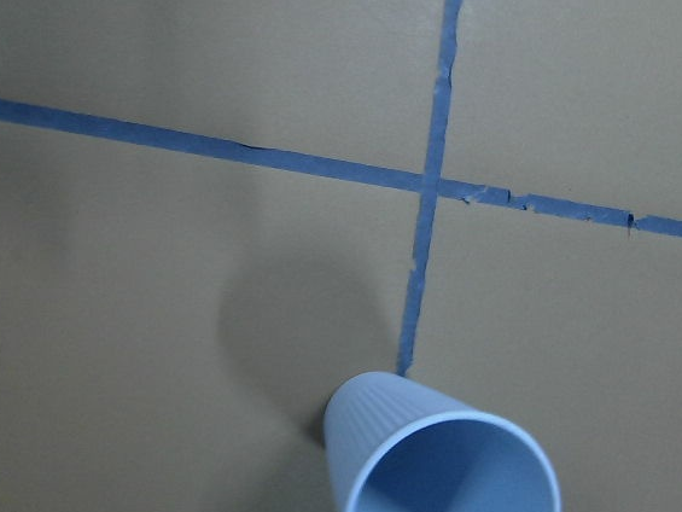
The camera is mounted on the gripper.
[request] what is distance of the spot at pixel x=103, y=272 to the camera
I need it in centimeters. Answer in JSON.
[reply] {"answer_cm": 27.2}
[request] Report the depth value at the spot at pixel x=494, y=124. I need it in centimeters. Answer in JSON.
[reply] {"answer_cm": 31.2}
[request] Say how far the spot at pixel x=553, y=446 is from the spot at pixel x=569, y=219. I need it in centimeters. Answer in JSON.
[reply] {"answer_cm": 13.2}
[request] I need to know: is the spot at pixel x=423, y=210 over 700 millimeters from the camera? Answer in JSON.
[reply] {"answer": false}
